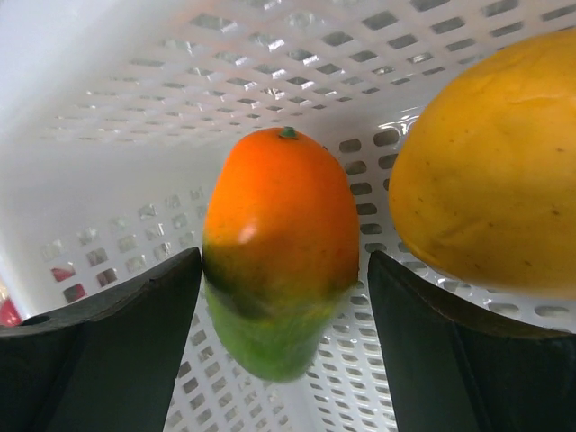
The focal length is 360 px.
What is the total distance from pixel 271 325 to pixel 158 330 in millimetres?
37

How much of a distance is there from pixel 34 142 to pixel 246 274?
0.265 feet

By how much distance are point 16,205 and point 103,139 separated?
1.69 inches

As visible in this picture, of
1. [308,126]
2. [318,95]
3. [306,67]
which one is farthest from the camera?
[308,126]

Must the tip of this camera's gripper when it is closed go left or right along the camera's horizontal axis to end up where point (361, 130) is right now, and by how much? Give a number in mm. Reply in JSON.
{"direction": "right", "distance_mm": 32}

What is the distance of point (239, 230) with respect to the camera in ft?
0.38

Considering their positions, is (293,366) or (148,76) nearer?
(148,76)

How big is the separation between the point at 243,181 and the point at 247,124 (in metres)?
0.04

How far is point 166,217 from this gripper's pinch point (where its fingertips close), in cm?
6.0

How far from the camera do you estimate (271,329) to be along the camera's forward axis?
12.3 cm

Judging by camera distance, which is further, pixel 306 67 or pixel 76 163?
pixel 76 163

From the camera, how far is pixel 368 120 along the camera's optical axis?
14.0cm

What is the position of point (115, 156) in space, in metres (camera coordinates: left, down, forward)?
(0.071, -0.023, 0.140)

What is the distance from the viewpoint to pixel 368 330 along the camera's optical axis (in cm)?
18.2

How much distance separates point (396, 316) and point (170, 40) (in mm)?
95

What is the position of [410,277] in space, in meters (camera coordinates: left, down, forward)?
(-0.036, 0.020, 0.109)

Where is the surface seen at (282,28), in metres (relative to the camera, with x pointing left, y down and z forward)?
(0.003, -0.037, 0.069)

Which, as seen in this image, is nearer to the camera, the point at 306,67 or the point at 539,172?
the point at 539,172

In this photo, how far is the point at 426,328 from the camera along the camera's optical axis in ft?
0.27

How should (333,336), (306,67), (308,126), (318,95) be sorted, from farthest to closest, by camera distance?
(333,336) > (308,126) > (318,95) > (306,67)

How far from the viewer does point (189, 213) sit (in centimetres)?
17.3

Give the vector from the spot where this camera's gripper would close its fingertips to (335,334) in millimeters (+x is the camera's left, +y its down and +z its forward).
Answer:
(-28, 48, 47)

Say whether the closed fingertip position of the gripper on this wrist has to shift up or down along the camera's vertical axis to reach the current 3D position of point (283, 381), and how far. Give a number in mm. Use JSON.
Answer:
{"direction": "down", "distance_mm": 46}

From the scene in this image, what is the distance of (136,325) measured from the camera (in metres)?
0.09

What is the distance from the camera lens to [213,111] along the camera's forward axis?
122mm

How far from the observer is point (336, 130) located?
0.492ft

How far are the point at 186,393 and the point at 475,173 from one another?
18.0 centimetres
